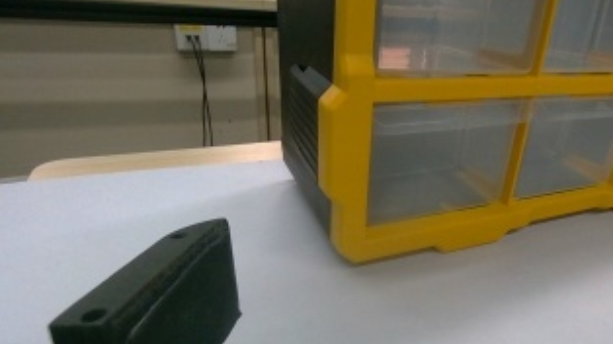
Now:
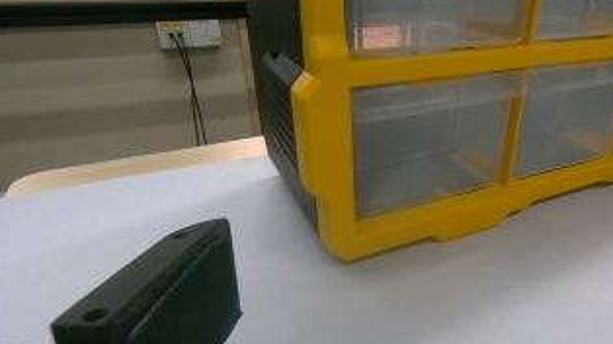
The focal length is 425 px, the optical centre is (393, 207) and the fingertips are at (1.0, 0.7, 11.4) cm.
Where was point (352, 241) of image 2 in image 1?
[361, 245]
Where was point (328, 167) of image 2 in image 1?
[347, 173]
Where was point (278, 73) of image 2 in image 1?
[305, 84]
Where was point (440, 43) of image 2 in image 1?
[454, 69]
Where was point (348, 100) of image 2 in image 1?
[370, 114]
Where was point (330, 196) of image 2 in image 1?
[345, 201]
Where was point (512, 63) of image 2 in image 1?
[520, 92]
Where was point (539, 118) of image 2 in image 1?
[542, 144]
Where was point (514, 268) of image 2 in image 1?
[510, 282]
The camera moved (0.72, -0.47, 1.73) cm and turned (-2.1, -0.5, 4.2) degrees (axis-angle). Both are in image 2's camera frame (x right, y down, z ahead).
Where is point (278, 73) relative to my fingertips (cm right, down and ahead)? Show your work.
Same point in image 1: (305, 84)
Lens distortion: small
With the camera's turn undone = (305, 84) rotated by (2.1, 0.5, -4.2) degrees = (298, 74)
Parallax in x = 298 - 278 = 20 px
Pixels from centre = 298 - 393 = -95 px
Depth = (focal length · move right - pixels from centre · move ahead) / parallax = (425 · 0.72 - (-95) · 1.73) / 20 = (306 - (-164.35)) / 20 = 470.35 / 20 = 23.5 cm
Right of the camera = (x - centre x) · depth / focal length = (278 - 393) · 23.5 / 425 = -6.4 cm
Down from the camera = (y - centre y) · depth / focal length = (73 - 207) · 23.5 / 425 = -7.4 cm
From the fingertips = (right, down, depth) - fingertips = (-6.4, -7.4, 23.5) - (1.0, 0.7, 11.4) = (-7.4, -8.1, 12.1) cm
Would the fingertips close on that exact spot? no
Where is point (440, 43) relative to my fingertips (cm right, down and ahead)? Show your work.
Same point in image 1: (454, 69)
Lens distortion: small, but the shift is too small to rely on once the turn is undone
Depth ≈ 22.8 cm
Right of the camera = (x - centre x) · depth / focal length = (440 - 393) · 22.8 / 425 = 2.5 cm
Down from the camera = (y - centre y) · depth / focal length = (43 - 207) · 22.8 / 425 = -8.8 cm
From the fingertips = (right, down, depth) - fingertips = (2.5, -8.8, 22.8) - (1.0, 0.7, 11.4) = (1.5, -9.5, 11.4) cm
Would the fingertips close on that exact spot? no
